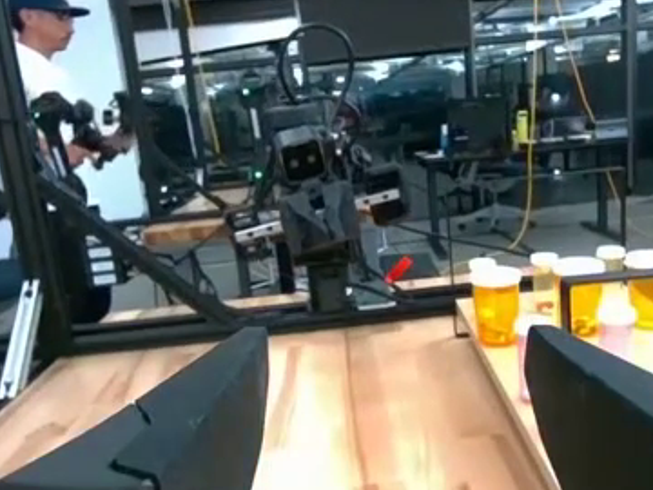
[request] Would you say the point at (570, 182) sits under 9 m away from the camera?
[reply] Yes.
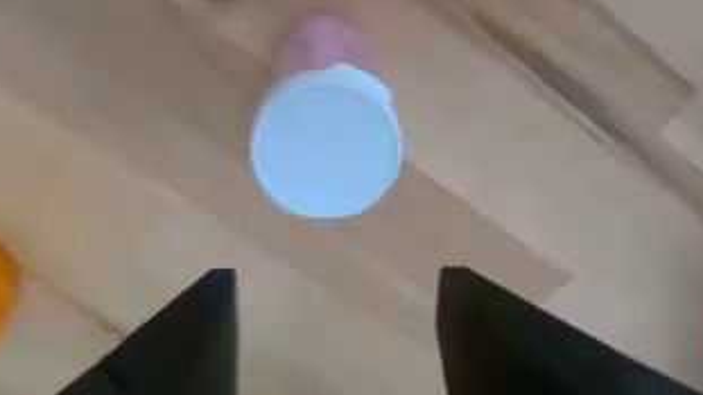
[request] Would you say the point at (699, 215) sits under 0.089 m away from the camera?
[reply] No.
